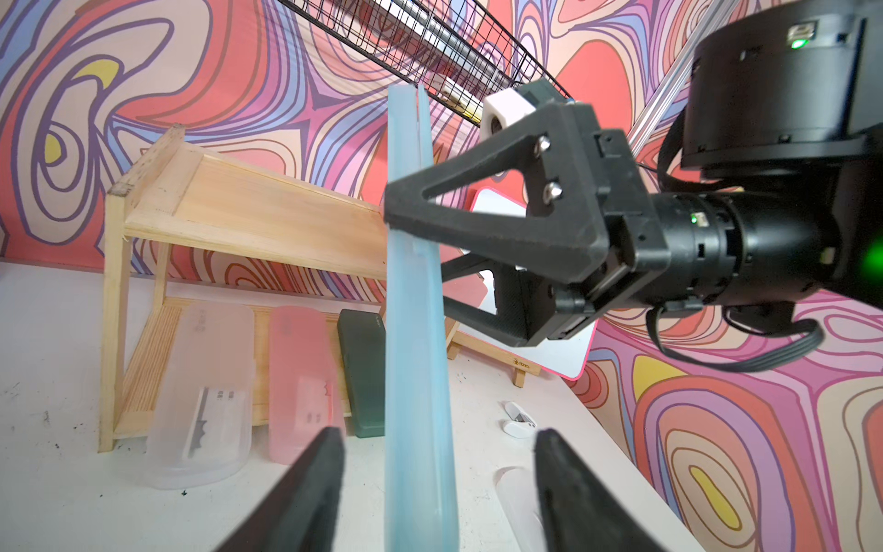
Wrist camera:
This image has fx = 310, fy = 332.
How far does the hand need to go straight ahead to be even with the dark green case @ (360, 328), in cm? 32.5 cm.
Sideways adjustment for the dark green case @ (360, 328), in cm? 12.8 cm to the left.
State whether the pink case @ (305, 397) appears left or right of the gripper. Left.
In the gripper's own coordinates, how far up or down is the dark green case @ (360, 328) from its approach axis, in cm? 20.0 cm down.
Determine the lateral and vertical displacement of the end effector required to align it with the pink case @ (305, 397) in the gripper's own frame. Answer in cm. 15.7 cm to the left / 19.0 cm down.
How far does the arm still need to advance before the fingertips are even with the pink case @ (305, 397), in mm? 190 mm.
